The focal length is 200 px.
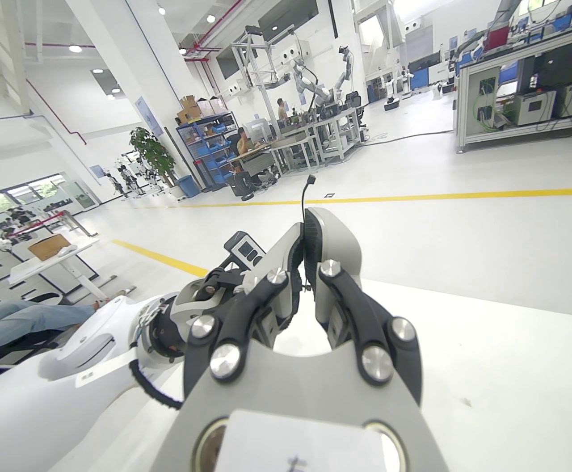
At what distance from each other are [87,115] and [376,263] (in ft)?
27.606

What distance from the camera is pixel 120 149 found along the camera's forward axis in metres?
6.141

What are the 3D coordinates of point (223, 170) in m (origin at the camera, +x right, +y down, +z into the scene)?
(-1.958, -1.220, 4.859)

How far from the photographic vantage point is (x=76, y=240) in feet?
7.081

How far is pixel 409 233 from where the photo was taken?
161.6cm

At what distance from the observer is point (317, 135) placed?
3.784m

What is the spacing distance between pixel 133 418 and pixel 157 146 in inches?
219.53

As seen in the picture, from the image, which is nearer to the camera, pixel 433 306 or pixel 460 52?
pixel 433 306

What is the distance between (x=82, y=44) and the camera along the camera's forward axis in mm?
4822

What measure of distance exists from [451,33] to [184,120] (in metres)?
6.496

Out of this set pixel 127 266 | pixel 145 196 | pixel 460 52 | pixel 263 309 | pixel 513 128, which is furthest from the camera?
pixel 145 196

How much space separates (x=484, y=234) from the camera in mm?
1371

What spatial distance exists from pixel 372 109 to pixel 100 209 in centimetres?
890.2

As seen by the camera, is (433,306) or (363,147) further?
(363,147)

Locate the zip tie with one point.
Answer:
[311, 179]

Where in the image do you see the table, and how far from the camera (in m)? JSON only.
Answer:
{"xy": [447, 334], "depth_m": 0.351}

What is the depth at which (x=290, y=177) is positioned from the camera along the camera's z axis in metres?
4.057

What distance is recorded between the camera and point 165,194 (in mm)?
6065

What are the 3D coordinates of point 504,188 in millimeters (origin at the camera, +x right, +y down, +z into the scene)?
(1705, -275, 1687)
